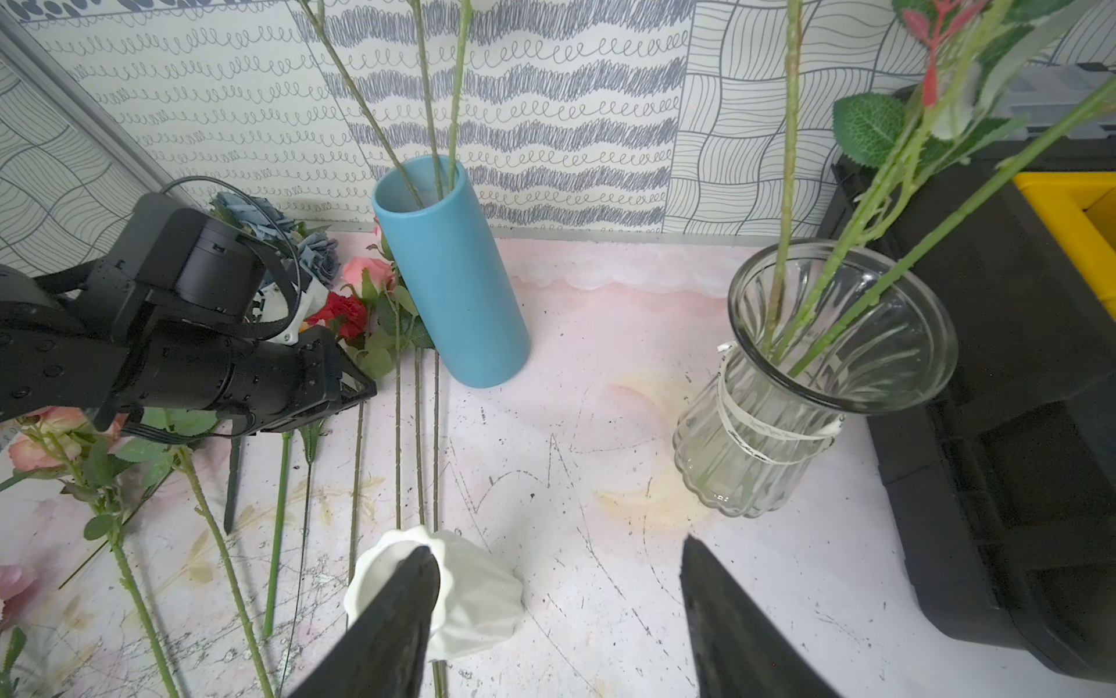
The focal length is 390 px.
<question>If the pink rose at pixel <381, 274> stays put, which way does the leaf at pixel <866, 114> go to reach it, right or left?</question>
<answer>left</answer>
<question>Is the blue vase at pixel <439, 238> too wide to fit in the gripper, which opens to 30 millimetres? Answer yes or no.</question>
<answer>yes</answer>
<question>The blue vase at pixel <439, 238> is fixed in place; which horizontal direction should the leaf at pixel <866, 114> be shifted to reach it?</question>
<answer>left</answer>
<question>Toward the pink rose at pixel <381, 274> in the image: is the leaf at pixel <866, 114> moved up or down?</question>
<answer>down</answer>
<question>Which way, up or down in the image, would the blue vase at pixel <439, 238> have to slide to end up at the leaf at pixel <866, 114>?</question>
<answer>up</answer>
<question>Along the camera's depth axis, is the blue vase at pixel <439, 238> farther or closer than the pink rose at pixel <381, 274>?</question>
<answer>closer</answer>
<question>Which way does the leaf at pixel <866, 114> need to move relative to the camera to reach the pink rose at pixel <381, 274>, farther or closer?</question>
<answer>farther</answer>
